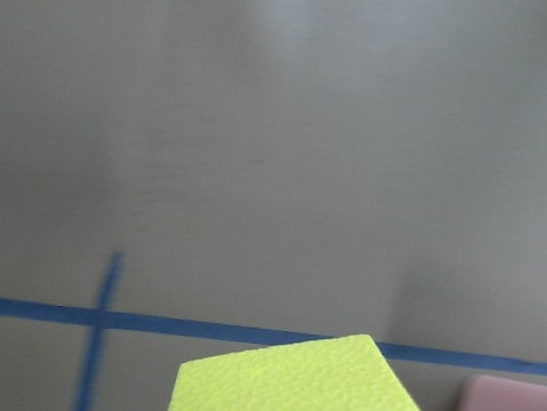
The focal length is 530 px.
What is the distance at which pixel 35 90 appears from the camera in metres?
0.297

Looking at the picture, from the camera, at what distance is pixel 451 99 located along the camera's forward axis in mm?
369

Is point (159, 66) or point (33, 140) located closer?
point (33, 140)

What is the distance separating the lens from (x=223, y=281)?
31.6 cm

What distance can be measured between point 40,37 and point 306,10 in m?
0.164

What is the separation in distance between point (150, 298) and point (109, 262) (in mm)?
31

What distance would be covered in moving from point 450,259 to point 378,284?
5.5 centimetres

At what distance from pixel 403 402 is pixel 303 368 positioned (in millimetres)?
29

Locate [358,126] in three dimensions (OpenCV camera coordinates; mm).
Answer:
(55, -52, 348)

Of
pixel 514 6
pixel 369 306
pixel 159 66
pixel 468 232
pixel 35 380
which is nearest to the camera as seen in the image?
pixel 35 380

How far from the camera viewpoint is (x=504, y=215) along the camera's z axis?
0.372 meters

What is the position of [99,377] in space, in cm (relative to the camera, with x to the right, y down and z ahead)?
(-9.6, 9.5, 29.3)

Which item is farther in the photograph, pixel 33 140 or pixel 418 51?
pixel 418 51

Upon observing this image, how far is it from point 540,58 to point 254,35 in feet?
0.707

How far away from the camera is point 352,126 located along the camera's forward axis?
34.7 centimetres

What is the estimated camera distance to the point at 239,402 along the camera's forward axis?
0.118m

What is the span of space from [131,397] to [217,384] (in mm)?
192

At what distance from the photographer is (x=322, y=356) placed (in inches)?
5.30

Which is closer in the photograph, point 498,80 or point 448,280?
point 448,280

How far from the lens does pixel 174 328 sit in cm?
30.6

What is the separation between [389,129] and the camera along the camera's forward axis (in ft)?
1.162

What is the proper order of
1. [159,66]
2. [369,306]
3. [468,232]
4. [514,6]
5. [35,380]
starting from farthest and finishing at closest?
[514,6]
[468,232]
[369,306]
[159,66]
[35,380]

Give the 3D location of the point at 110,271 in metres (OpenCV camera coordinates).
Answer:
(-0.092, 0.037, 0.299)
